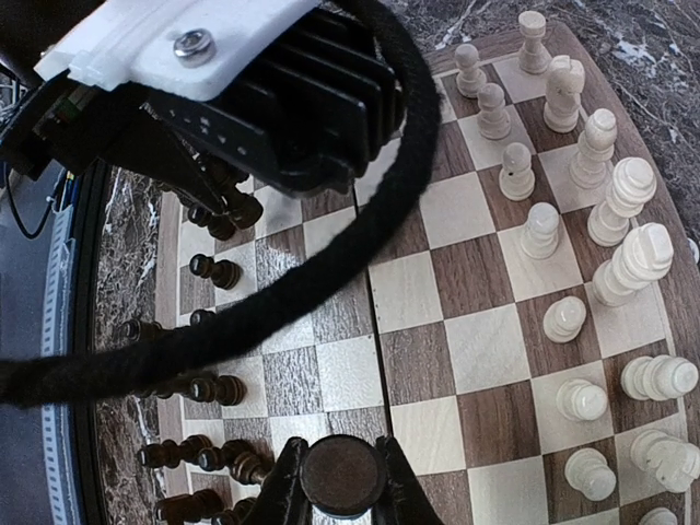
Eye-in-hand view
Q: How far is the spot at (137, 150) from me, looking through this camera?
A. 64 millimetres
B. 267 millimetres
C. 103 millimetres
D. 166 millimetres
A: C
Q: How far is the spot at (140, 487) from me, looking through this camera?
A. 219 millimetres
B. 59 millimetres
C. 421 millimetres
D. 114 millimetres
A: A
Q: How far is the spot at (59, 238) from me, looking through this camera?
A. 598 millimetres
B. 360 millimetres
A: B
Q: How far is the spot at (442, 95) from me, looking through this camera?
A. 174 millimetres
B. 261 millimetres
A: A
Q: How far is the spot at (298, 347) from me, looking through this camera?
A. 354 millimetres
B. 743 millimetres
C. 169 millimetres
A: C
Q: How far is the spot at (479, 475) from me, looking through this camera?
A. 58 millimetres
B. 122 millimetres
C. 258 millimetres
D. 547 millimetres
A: B
